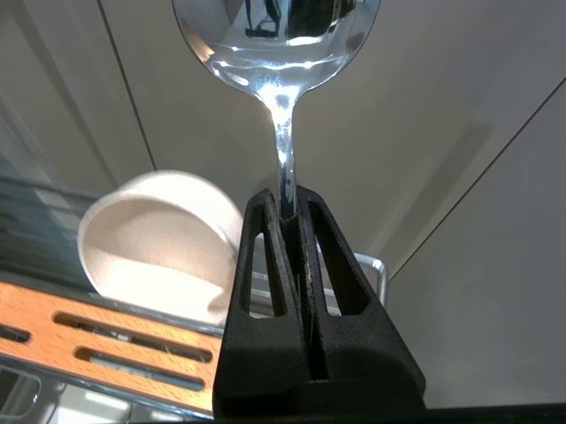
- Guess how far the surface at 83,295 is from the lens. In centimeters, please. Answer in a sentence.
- Seen from the camera, the surface at 83,295 lies at a depth of 27.7 cm.
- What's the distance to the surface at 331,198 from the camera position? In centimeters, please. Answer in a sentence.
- The estimated depth of the surface at 331,198 from the camera is 41.5 cm.
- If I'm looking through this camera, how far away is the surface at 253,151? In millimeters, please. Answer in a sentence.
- Measured from the camera, the surface at 253,151 is 381 mm away.
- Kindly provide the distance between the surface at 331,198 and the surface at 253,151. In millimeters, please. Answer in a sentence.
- Between the surface at 331,198 and the surface at 253,151, the distance is 98 mm.
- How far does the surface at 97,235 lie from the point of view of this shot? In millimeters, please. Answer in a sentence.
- The z-distance from the camera to the surface at 97,235 is 274 mm.
